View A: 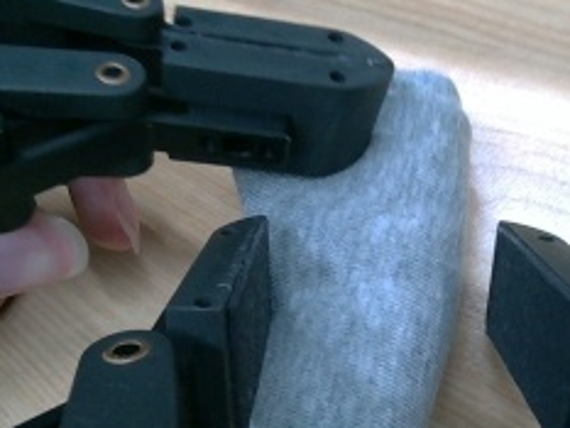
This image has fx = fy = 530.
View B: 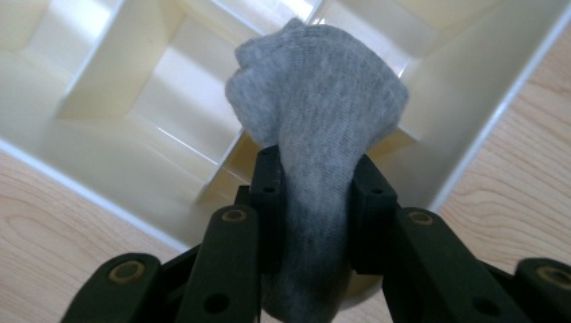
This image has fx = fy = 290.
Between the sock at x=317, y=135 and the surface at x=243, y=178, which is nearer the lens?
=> The sock at x=317, y=135
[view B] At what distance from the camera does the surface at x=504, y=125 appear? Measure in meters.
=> 0.160m
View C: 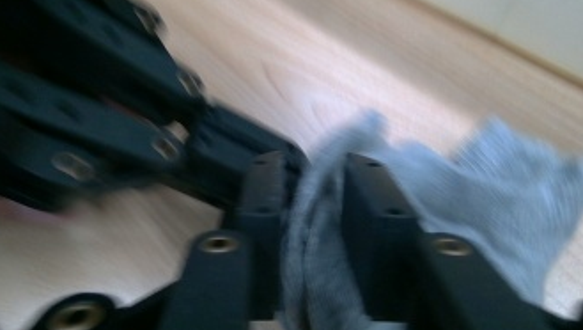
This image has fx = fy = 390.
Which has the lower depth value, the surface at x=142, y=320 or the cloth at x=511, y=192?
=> The surface at x=142, y=320
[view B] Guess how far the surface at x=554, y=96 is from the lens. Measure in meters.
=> 0.159m
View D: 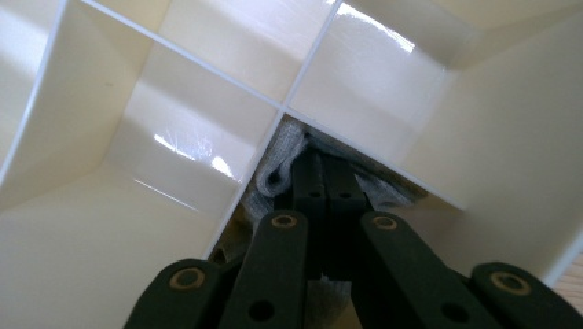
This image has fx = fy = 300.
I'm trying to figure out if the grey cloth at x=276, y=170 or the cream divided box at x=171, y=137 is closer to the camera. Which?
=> The grey cloth
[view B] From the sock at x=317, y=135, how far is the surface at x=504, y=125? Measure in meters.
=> 0.136m
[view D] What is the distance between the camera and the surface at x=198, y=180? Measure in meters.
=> 0.129m
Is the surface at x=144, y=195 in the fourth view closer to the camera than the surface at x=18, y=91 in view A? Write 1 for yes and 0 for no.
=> 0
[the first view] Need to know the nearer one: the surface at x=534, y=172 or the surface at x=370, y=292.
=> The surface at x=370, y=292
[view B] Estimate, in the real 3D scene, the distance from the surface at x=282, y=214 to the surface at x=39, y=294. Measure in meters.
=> 0.167m
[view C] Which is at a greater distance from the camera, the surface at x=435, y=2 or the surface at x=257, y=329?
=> The surface at x=435, y=2
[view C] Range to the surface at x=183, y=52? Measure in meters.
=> 0.182m
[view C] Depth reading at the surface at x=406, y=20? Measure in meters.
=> 0.187m
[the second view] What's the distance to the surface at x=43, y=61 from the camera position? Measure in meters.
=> 0.142m
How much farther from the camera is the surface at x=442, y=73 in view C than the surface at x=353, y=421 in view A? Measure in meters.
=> 0.092m
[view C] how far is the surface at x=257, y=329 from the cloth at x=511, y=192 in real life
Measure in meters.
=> 0.084m
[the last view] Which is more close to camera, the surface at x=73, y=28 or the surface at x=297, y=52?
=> The surface at x=73, y=28
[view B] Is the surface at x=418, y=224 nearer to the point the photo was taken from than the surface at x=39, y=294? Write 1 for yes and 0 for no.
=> 1
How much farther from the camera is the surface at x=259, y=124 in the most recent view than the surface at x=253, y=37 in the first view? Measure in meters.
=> 0.027m
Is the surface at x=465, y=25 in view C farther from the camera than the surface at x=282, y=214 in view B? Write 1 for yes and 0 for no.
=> 1
